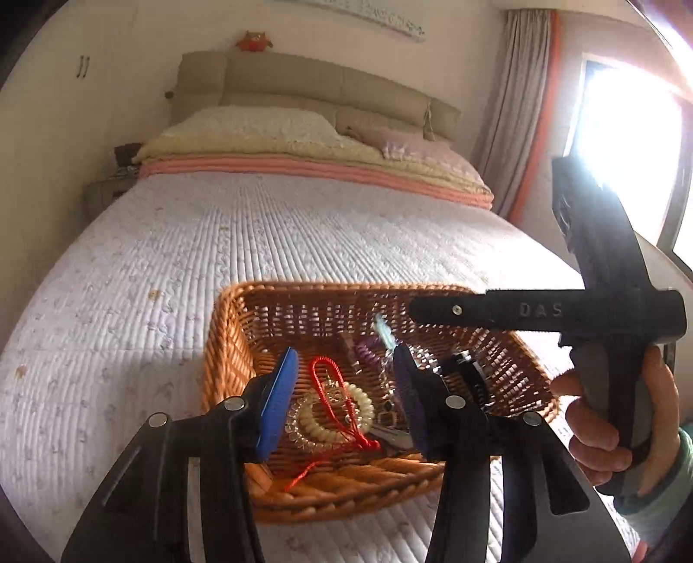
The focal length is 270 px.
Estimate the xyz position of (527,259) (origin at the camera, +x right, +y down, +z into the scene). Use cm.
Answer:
(61.4, -9.3, 75.2)

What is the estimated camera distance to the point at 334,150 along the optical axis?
3.103 ft

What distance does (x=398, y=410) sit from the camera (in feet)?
0.645

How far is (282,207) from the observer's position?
0.599 m

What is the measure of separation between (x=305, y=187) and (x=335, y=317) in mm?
661

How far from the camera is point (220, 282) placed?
31.5 cm

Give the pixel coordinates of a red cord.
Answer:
[334, 390]

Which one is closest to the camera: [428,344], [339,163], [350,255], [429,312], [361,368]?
[429,312]

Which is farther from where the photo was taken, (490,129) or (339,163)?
(490,129)

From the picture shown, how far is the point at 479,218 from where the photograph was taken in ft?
3.484

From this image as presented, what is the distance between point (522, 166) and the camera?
1.540m

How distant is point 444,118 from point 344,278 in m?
1.825

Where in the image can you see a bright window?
(628, 143)

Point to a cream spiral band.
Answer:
(347, 407)

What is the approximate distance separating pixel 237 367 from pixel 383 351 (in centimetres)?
12.7

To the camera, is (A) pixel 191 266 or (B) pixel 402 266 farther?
(B) pixel 402 266

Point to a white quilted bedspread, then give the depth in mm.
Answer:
(260, 234), 455 mm

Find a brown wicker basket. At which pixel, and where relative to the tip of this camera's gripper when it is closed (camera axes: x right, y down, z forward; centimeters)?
[234,347], offset (-8.2, 1.0, 5.2)

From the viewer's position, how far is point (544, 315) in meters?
0.091

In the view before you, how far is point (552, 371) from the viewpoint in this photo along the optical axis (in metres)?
0.299

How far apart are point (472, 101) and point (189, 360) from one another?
246.9 cm

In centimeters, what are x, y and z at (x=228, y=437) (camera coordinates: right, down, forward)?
(-3.4, 4.4, 6.3)
